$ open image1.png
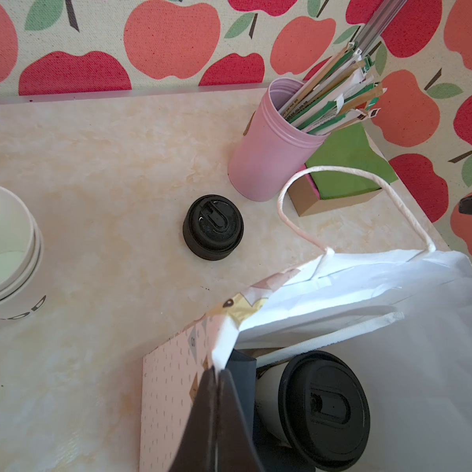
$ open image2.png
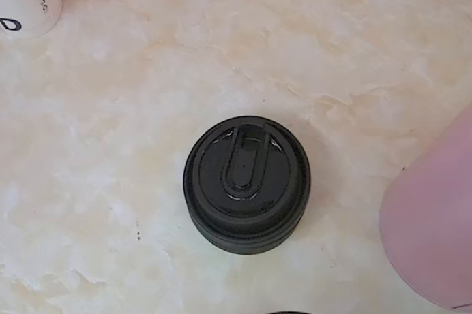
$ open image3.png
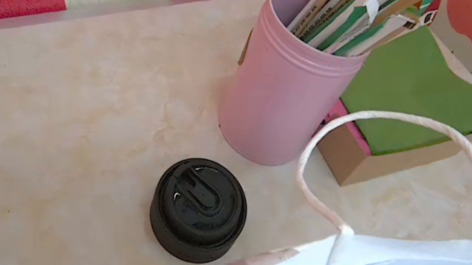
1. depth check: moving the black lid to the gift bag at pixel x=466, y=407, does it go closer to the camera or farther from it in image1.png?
closer
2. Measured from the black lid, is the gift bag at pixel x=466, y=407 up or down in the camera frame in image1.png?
down
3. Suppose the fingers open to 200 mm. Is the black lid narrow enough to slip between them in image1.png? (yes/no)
Yes
